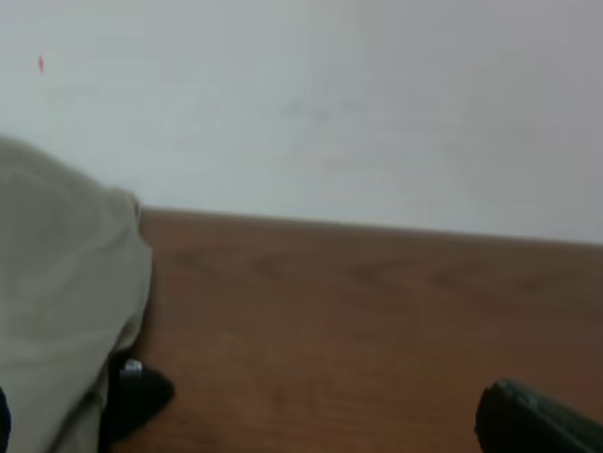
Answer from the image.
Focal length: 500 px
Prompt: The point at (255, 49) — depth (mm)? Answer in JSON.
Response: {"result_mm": 520}

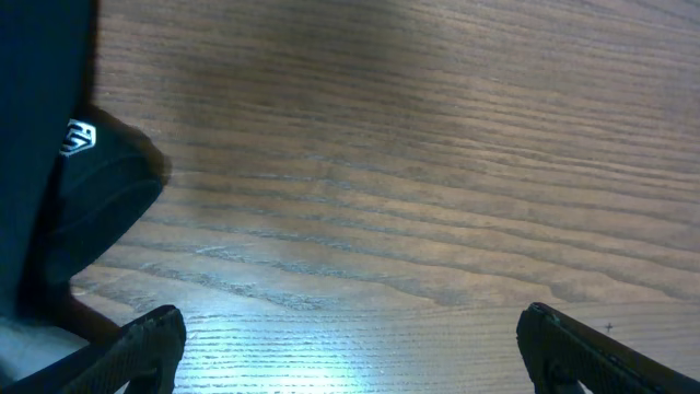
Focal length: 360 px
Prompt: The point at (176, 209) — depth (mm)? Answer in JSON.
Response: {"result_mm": 176}

